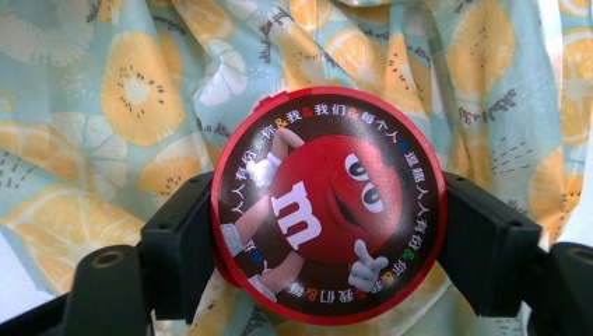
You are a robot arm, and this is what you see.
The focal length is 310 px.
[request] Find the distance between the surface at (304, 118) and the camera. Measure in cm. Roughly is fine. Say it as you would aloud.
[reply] eight centimetres
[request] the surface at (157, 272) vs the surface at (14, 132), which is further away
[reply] the surface at (14, 132)
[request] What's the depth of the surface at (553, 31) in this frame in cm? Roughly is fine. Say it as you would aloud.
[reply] fourteen centimetres
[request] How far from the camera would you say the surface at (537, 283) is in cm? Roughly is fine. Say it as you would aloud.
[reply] six centimetres
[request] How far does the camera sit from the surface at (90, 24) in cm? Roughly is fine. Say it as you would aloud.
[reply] thirteen centimetres
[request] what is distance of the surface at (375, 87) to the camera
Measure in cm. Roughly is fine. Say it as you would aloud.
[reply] sixteen centimetres
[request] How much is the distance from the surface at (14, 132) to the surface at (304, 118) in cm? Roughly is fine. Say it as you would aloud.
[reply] twelve centimetres
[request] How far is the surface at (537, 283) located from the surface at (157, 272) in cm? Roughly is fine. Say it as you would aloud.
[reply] eight centimetres
